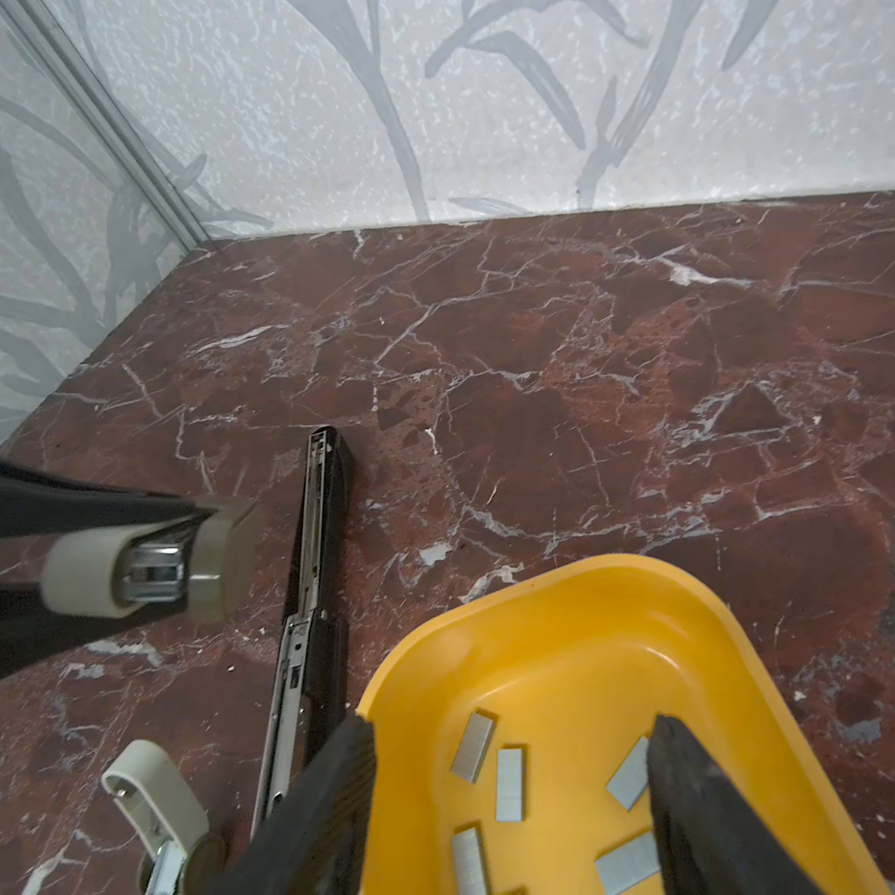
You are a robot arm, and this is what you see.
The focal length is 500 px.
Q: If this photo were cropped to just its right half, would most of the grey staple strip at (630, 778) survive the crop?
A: Yes
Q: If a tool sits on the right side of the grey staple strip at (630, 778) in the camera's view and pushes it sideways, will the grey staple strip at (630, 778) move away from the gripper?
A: No
